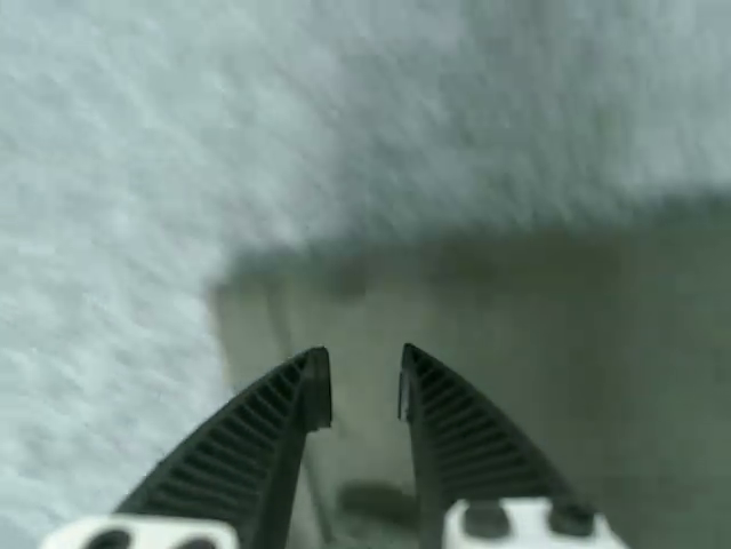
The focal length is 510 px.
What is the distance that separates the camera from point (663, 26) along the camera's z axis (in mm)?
143

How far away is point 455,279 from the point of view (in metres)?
0.16

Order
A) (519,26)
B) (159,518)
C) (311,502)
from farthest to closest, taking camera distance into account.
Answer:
1. (311,502)
2. (519,26)
3. (159,518)

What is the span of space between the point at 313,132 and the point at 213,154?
0.03 m

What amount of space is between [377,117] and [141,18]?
0.231 ft

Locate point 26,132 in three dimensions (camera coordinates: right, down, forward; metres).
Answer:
(-0.097, -0.042, 0.150)

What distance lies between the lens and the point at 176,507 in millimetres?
79

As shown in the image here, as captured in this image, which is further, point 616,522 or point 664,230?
point 616,522

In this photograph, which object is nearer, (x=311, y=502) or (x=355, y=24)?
(x=355, y=24)

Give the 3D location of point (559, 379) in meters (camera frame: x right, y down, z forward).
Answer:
(0.062, 0.033, 0.165)

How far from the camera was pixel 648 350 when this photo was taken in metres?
0.16

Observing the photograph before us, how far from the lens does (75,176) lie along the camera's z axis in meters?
0.15

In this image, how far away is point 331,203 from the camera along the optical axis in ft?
0.50

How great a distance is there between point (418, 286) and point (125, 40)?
0.358 ft

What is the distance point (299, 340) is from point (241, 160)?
0.188ft

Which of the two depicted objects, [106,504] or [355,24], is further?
[106,504]

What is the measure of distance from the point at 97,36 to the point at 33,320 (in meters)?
0.09

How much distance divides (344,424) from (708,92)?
147 millimetres

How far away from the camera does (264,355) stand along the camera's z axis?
16.4 centimetres

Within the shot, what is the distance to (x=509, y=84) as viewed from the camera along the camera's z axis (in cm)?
14.6

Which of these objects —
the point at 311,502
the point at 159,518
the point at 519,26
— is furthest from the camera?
the point at 311,502

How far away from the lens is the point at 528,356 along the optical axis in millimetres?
163

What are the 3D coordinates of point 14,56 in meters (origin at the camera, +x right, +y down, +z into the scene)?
(-0.099, -0.062, 0.145)
